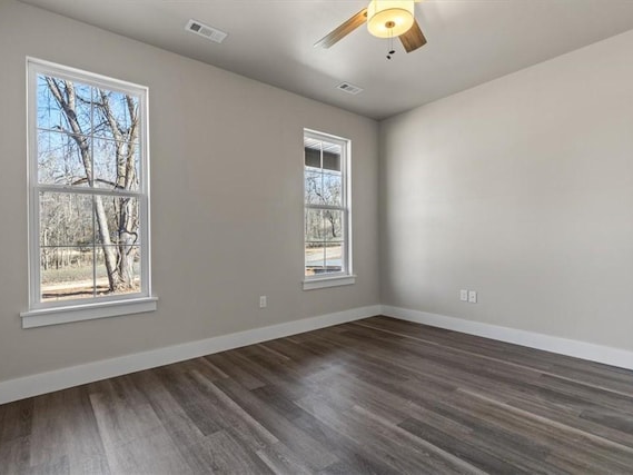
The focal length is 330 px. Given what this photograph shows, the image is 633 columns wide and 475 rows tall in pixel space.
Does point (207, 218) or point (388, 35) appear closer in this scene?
point (388, 35)

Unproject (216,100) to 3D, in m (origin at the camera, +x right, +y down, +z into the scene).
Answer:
(-1.01, -1.38, 3.33)

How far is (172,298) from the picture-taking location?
3040 mm

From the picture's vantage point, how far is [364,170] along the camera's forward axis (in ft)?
15.9

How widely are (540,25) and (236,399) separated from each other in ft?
12.3

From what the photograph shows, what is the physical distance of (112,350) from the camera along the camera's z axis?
2716 mm

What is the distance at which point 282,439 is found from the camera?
188 cm

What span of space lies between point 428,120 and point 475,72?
2.87 ft

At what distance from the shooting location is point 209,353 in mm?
3238

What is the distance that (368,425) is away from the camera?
2.04 metres

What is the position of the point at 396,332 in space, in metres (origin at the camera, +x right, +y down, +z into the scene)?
(0.96, 1.14, 4.06)

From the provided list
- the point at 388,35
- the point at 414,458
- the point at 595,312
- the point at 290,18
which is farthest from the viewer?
the point at 595,312

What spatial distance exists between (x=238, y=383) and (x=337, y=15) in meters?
2.95

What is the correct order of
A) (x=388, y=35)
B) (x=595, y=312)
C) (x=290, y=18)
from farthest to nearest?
(x=595, y=312), (x=290, y=18), (x=388, y=35)

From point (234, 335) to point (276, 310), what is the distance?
570 millimetres

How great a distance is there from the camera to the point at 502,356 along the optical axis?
10.6ft

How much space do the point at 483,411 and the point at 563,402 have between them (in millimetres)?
614

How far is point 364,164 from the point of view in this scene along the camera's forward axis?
190 inches

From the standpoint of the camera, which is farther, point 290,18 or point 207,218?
point 207,218

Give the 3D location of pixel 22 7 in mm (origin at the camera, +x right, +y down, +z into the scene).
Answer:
(-2129, -1668, 2348)

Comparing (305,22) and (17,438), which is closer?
(17,438)

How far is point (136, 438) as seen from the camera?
73.6 inches

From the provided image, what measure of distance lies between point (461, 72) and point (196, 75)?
2.70 metres
